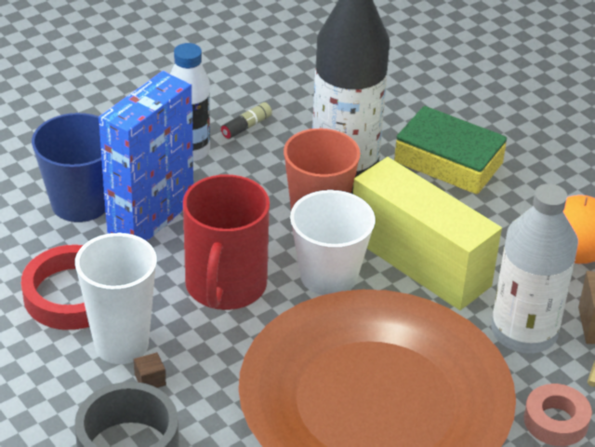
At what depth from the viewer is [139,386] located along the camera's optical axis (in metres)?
1.337

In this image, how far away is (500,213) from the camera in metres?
1.606

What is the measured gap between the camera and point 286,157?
1.513 m

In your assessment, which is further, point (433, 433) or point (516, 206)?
point (516, 206)

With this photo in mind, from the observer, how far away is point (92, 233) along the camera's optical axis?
1561 mm

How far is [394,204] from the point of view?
1.487m

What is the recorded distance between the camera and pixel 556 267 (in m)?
1.375

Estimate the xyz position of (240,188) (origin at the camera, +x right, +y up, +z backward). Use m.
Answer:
(-0.058, 0.035, -1.479)

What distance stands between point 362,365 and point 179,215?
289 millimetres

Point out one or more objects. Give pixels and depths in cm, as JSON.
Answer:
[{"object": "plate", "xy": [375, 376], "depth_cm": 141.5}, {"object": "bottle", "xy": [535, 274], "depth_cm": 138.0}]

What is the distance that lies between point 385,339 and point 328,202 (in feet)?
0.514

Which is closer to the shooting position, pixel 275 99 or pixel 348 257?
pixel 348 257

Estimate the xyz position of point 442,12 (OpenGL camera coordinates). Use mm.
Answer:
(187, 273, -1898)

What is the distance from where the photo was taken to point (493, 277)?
59.52 inches

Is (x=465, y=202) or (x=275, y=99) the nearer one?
(x=465, y=202)

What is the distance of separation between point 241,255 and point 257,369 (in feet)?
0.377

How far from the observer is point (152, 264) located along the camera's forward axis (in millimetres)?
1378

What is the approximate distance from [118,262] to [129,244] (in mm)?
25
